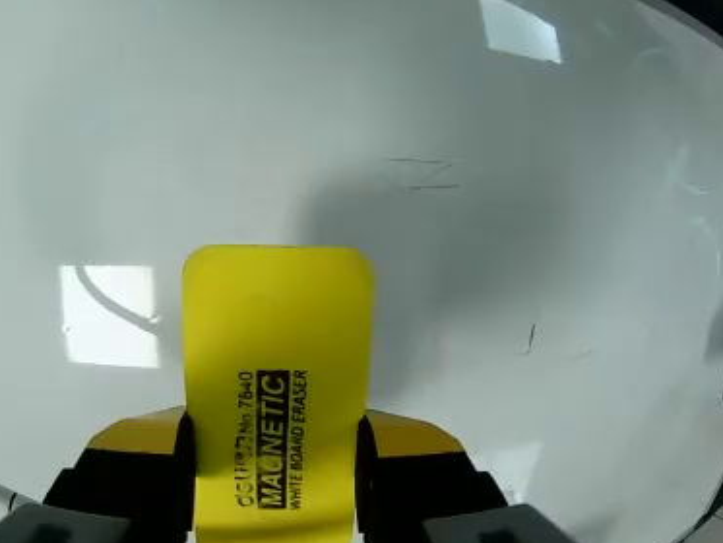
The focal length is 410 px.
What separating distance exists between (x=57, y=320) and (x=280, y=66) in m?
0.173

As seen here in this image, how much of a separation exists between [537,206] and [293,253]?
0.162 m

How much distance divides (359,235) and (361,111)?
0.192 ft

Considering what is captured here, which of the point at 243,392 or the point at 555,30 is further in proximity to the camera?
the point at 555,30

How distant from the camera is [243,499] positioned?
3.71 inches

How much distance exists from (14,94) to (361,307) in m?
0.215

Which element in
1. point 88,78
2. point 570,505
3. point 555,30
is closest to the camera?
point 88,78

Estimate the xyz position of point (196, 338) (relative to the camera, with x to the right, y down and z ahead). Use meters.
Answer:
(-0.038, 0.016, 0.090)

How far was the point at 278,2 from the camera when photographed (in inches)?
6.59

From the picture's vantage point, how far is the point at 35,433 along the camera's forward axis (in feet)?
0.561

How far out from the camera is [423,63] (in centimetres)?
18.5

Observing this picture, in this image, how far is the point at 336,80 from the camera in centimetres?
17.8

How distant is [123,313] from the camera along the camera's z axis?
0.174 m

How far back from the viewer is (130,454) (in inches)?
2.83

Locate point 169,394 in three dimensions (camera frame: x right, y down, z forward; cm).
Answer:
(-9.4, 6.4, 18.3)

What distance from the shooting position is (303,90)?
0.176m

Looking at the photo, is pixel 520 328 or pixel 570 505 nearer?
pixel 520 328
